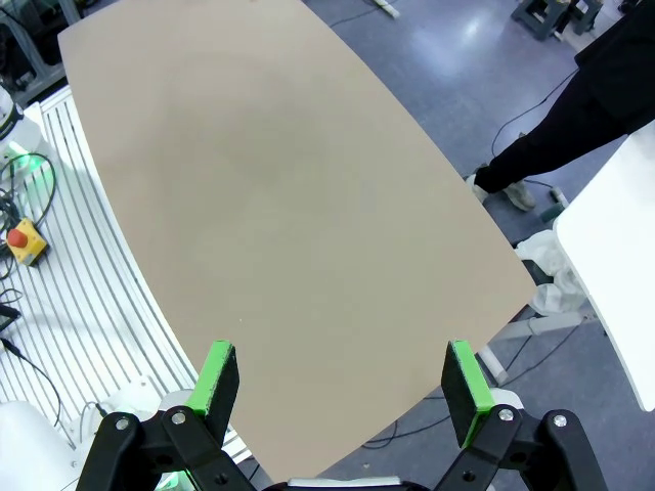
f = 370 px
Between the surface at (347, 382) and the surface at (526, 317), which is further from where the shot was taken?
the surface at (526, 317)

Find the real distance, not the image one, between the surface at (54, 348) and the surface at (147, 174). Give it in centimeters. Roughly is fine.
43 cm

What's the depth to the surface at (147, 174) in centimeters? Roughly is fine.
61 cm

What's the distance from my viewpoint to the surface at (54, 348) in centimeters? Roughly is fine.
62 cm

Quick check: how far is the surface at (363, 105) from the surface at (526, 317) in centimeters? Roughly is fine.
114 cm

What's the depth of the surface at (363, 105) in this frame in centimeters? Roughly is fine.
71 cm

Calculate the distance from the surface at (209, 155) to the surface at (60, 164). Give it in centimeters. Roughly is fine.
46 cm

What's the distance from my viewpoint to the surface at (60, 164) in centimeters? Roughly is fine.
73 cm

